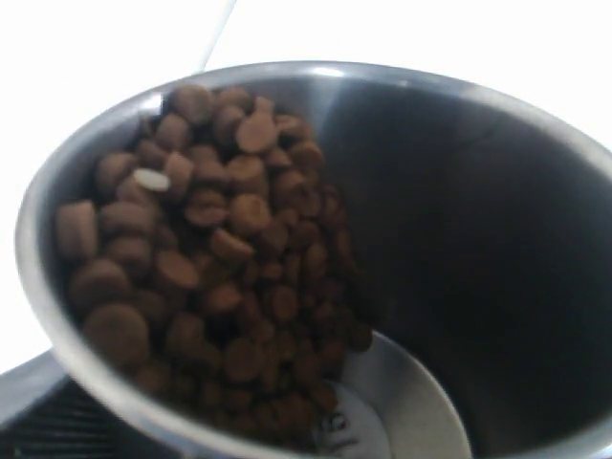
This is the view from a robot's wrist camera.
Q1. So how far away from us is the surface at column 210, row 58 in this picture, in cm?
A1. ~50.5 centimetres

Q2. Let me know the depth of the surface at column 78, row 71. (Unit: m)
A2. ~0.352 metres

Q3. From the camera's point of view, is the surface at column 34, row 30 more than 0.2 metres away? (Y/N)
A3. Y

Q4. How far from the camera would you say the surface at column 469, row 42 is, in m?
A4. ~0.457 metres

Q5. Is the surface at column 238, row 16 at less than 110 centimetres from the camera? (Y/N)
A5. Y

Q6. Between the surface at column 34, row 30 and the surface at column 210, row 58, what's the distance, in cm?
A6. ~22.1 centimetres

